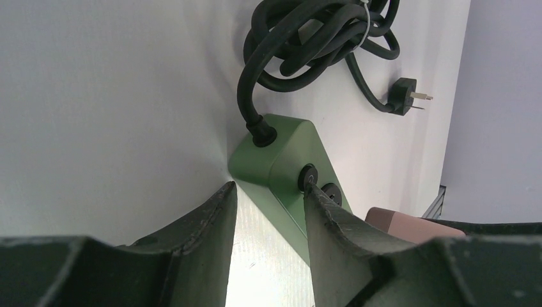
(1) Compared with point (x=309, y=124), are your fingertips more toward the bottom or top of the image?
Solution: bottom
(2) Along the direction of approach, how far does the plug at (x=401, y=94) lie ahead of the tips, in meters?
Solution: roughly 0.152 m
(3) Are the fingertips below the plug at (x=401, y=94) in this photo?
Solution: yes
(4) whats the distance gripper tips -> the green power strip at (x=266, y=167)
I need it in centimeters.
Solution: roughly 1.8 cm
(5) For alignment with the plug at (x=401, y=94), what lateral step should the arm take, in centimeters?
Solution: 13.9 cm to the right
